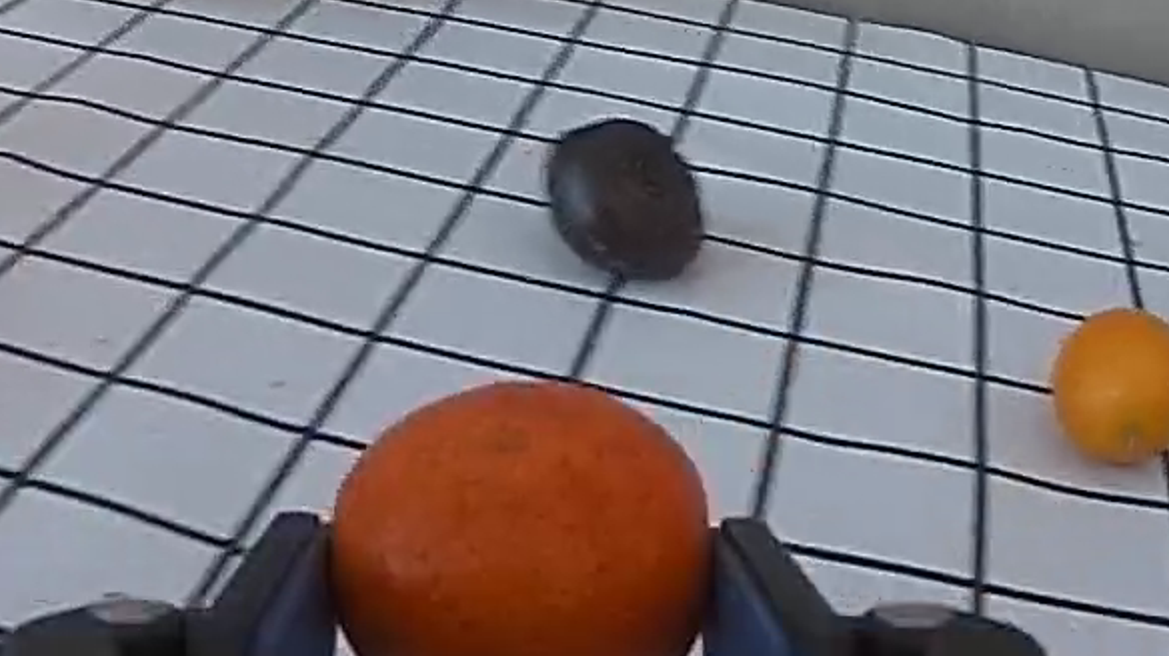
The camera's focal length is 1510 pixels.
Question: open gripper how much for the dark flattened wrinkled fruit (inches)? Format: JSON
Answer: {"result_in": 1.5}

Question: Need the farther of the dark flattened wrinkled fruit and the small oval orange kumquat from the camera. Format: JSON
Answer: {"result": "dark flattened wrinkled fruit"}

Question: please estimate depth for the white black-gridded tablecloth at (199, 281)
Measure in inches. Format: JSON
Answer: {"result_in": 14.1}

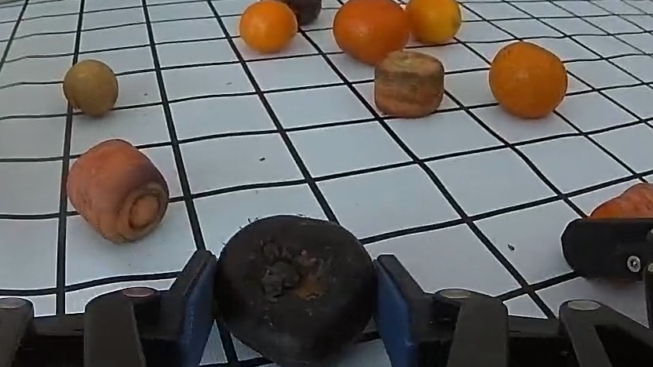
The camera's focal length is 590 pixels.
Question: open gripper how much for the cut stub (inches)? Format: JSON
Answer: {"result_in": 1.3}

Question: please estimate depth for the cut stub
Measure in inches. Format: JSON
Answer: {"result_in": 10.4}

